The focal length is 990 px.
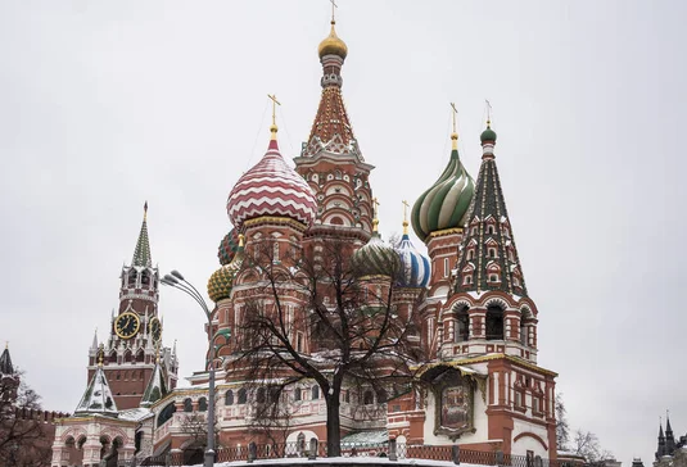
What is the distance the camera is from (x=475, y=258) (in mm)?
41083

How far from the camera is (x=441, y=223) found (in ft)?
174

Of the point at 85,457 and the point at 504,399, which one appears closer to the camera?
the point at 504,399

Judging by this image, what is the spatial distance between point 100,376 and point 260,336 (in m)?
33.8

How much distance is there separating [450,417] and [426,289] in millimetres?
14859

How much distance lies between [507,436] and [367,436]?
9.23 metres

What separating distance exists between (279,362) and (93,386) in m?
35.2

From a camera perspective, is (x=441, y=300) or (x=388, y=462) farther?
(x=441, y=300)

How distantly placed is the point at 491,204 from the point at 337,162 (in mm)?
19356

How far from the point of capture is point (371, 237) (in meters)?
56.4

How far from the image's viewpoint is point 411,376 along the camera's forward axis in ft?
109

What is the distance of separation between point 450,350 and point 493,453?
28.2 feet

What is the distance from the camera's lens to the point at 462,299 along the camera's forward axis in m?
40.2

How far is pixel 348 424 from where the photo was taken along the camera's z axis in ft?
155

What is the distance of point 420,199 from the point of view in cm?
5426

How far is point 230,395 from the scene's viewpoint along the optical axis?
49.3 meters

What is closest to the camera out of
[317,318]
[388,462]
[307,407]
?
[388,462]

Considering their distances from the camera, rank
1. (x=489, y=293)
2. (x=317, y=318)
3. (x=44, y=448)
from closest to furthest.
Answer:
(x=317, y=318), (x=489, y=293), (x=44, y=448)

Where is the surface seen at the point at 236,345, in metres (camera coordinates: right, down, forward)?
(-4.19, 4.42, 38.84)

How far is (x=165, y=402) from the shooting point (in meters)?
56.7

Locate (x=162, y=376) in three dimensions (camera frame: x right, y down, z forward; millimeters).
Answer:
(-13660, 10802, 74552)

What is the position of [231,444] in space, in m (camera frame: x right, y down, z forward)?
(-5.40, 10.22, 47.77)

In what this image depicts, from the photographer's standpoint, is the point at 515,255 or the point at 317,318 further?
the point at 515,255
